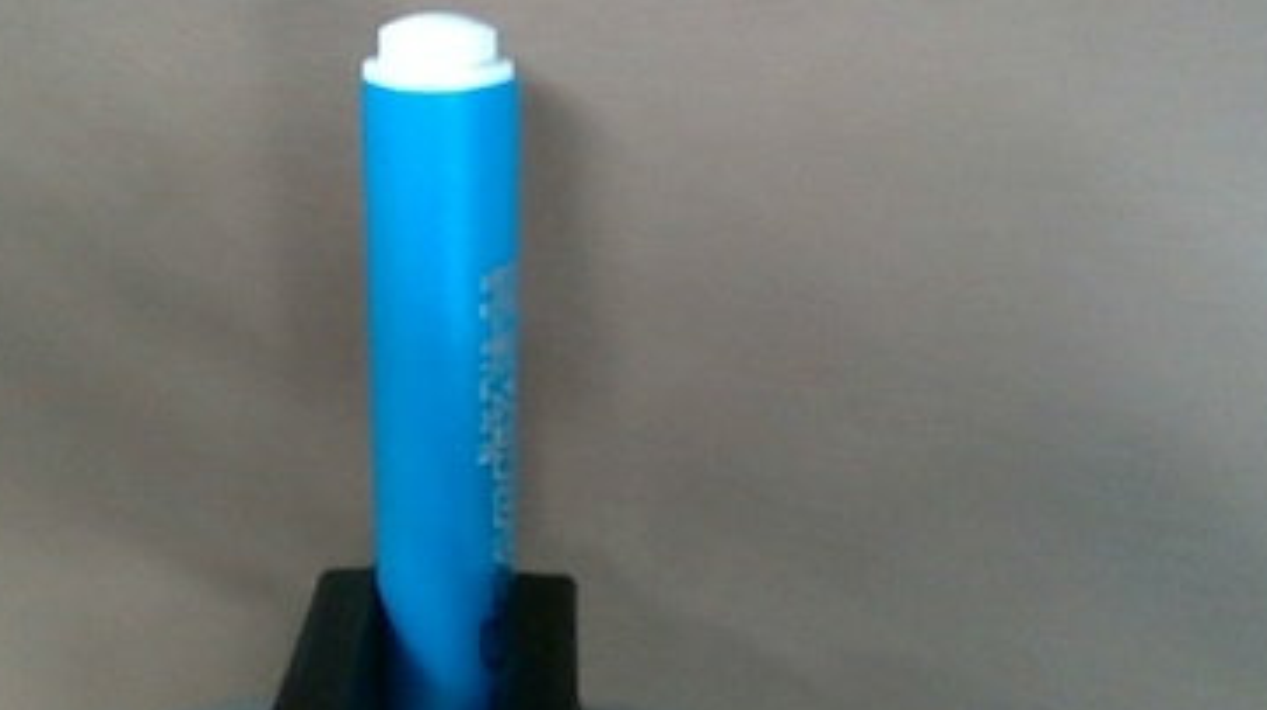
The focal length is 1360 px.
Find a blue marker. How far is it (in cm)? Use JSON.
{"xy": [439, 78], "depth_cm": 12.0}
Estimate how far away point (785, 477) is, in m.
0.167
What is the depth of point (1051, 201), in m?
0.159
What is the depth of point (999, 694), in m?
0.171
